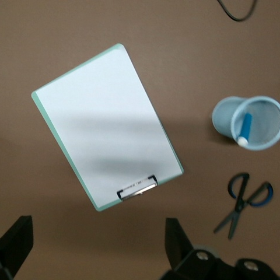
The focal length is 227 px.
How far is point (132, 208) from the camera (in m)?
0.526
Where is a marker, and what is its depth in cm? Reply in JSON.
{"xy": [244, 129], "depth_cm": 38.8}
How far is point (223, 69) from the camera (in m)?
0.454
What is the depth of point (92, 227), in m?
0.542
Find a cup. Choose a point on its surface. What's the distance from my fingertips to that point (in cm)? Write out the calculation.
Where the fingertips would meet: at (100, 223), depth ≈ 16.4 cm
Cup: at (262, 104), depth ≈ 39.9 cm
Forward = object depth - fingertip depth = 39.9 - 16.4 = 23.5 cm
Right of the fingertips ≈ 27.3 cm
Down from the fingertips ≈ -12.5 cm
Distance = √(forward² + right² + down²) = √(23.5² + 27.3² + (-12.5)²) = 38.1 cm
